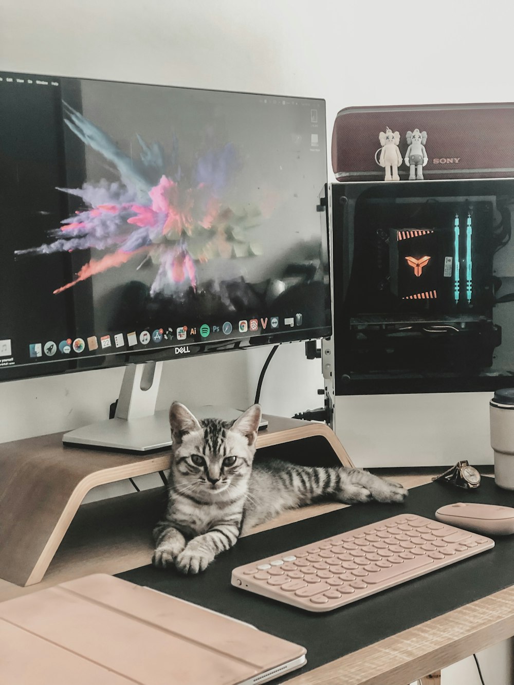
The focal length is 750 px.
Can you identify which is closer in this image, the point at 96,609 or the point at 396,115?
the point at 96,609

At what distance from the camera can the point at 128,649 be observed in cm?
61

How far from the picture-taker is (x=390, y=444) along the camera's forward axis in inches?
47.7

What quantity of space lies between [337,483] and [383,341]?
26cm

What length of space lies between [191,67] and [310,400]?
68 centimetres

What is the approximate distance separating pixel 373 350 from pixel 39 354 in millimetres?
544

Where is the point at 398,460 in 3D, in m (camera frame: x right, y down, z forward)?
(0.23, 0.19, 1.21)

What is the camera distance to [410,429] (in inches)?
47.8

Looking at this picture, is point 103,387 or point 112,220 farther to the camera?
point 103,387

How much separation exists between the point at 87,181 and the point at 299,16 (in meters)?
0.76

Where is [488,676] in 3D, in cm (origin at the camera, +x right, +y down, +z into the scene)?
(55, 79, 178)

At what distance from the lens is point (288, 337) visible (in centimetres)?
117

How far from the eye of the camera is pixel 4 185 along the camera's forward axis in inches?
34.6

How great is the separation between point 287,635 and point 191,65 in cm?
100

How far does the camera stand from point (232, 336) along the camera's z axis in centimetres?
111

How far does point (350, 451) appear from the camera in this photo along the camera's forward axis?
1215 millimetres

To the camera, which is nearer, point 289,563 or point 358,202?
point 289,563

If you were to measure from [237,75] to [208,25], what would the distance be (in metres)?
0.10

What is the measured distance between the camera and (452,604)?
722mm

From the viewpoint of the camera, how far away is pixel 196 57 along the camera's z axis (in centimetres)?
133

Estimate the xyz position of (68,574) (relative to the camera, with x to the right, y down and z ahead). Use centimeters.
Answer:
(-21, 26, 84)

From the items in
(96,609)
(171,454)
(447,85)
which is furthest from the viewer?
(447,85)

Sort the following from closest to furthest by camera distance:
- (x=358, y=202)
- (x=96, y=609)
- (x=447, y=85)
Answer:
1. (x=96, y=609)
2. (x=358, y=202)
3. (x=447, y=85)
